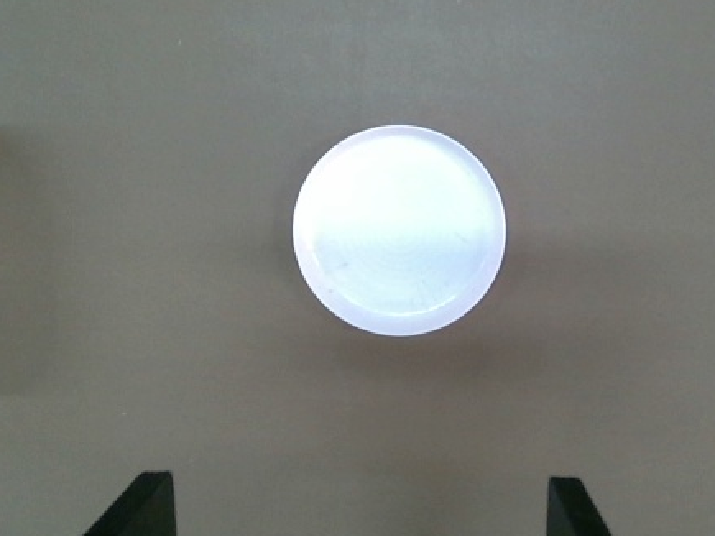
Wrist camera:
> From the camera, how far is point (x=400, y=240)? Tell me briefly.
Point (x=400, y=240) lies at roughly 0.564 m from the camera.
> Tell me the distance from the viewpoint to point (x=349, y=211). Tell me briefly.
The depth of point (x=349, y=211) is 0.564 m.
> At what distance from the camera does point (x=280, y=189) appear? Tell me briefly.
Looking through the camera, point (x=280, y=189) is about 0.574 m away.
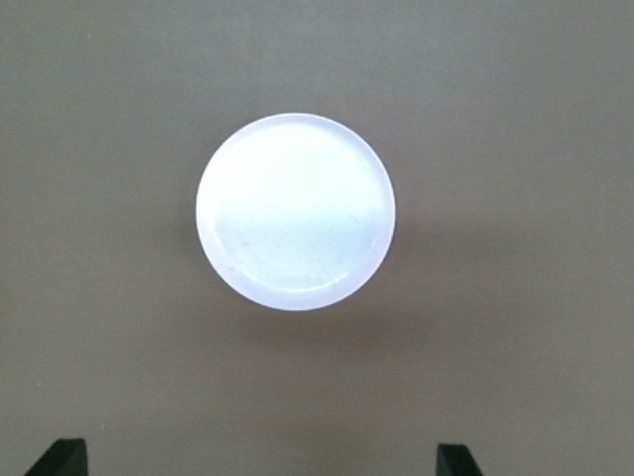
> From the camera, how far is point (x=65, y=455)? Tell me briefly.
Point (x=65, y=455) lies at roughly 0.137 m from the camera.
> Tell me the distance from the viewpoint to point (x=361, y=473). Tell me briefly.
The depth of point (x=361, y=473) is 0.621 m.
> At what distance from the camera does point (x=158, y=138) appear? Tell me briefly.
Looking through the camera, point (x=158, y=138) is about 0.558 m away.
